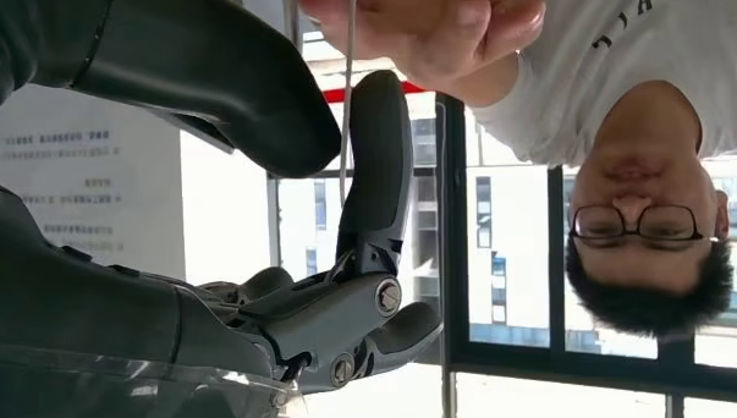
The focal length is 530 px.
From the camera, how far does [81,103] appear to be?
9.924ft

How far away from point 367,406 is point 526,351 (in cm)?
115.8

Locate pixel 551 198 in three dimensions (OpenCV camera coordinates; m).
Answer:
(1.180, -0.071, 3.448)

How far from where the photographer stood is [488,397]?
3494 mm

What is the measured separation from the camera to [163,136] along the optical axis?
2913mm

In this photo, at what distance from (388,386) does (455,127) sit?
1.83 metres

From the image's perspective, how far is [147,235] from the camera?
9.744 feet

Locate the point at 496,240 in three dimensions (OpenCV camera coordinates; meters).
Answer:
(0.847, 0.203, 3.544)

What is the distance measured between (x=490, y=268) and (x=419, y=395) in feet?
3.26

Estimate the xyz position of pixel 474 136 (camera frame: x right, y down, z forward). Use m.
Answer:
(0.709, -0.491, 3.546)

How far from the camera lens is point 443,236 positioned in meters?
3.47

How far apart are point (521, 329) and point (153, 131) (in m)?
2.60

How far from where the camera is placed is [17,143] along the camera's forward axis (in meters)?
3.14

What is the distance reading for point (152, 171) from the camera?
9.657ft

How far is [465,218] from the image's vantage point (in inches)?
138.14

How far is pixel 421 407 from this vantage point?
3657mm
